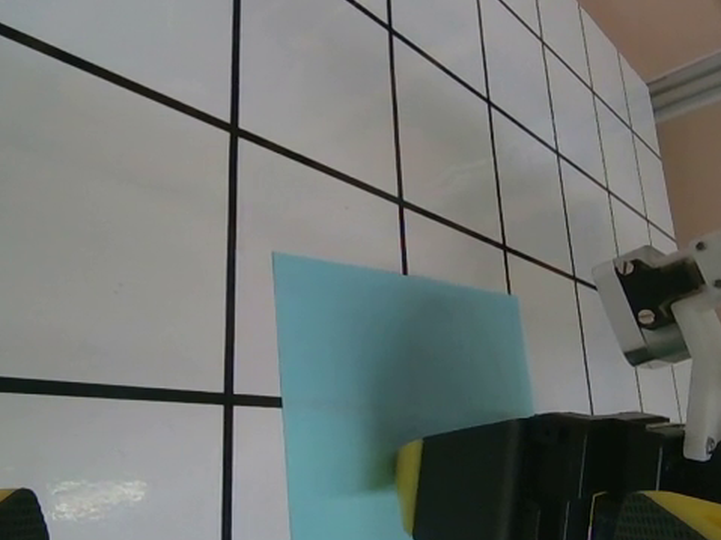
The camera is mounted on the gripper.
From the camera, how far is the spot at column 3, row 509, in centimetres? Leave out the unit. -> 7.9
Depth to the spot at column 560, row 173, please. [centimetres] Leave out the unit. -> 46.4
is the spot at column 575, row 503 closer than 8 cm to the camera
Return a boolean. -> false
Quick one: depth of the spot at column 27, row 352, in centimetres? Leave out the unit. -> 15.0
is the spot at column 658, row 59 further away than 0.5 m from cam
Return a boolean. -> true
